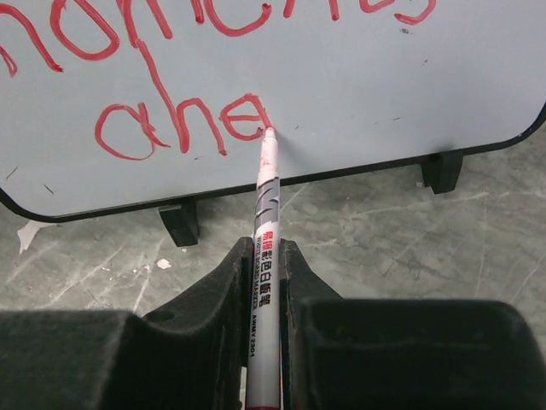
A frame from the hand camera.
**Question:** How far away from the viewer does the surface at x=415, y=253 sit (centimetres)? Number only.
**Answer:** 23.6

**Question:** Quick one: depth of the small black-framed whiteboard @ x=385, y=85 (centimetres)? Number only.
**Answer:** 15.9

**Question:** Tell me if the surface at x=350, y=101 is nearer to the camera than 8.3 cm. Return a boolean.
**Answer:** false

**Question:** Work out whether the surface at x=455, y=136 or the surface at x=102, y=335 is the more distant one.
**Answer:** surface at x=455, y=136

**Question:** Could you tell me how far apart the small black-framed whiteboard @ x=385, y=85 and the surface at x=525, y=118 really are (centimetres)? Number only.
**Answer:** 8.1

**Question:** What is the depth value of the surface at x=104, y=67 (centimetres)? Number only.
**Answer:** 14.0

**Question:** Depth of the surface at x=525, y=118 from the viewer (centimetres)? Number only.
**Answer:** 18.0

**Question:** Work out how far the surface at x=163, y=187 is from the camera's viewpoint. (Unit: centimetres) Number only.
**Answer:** 19.4

